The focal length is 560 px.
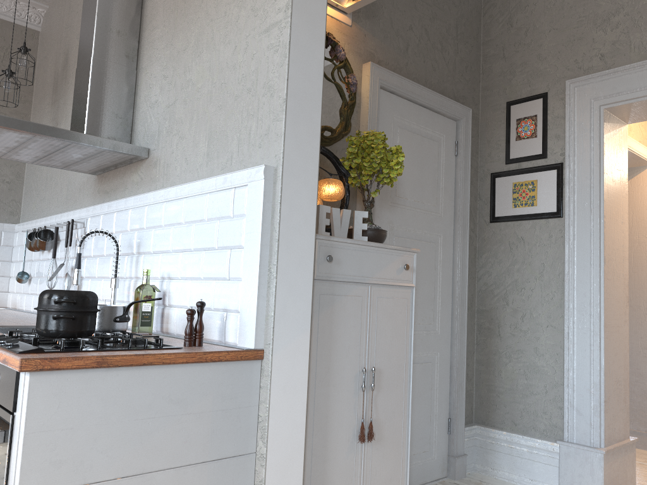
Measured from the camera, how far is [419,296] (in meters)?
3.23

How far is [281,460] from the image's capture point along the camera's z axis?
1.96 m

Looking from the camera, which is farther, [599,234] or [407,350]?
[599,234]

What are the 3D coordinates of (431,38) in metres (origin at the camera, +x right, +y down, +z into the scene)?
(0.51, -1.26, 3.44)

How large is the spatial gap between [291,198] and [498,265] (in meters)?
1.95

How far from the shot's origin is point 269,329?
1.97m

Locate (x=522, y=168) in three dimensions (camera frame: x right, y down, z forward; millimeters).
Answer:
(1102, -467, 3519)

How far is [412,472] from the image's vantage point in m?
3.12

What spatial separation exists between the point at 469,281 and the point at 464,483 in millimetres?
1214

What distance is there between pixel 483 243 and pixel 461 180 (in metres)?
0.46

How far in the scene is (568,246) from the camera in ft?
10.6

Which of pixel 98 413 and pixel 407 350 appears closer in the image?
pixel 98 413

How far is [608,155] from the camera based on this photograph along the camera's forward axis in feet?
10.6

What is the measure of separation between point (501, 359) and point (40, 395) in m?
2.69

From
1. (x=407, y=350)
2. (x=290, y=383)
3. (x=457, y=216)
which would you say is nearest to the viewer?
(x=290, y=383)

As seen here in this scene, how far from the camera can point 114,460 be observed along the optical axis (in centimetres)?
162

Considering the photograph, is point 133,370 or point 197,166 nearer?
point 133,370

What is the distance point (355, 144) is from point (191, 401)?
136 cm

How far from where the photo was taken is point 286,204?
2028 mm

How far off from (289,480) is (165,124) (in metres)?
1.76

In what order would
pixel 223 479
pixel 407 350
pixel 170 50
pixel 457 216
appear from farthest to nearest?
pixel 457 216 → pixel 170 50 → pixel 407 350 → pixel 223 479

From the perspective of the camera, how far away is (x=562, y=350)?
322cm

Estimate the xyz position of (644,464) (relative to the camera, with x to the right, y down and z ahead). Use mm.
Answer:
(2043, 1531, 3857)
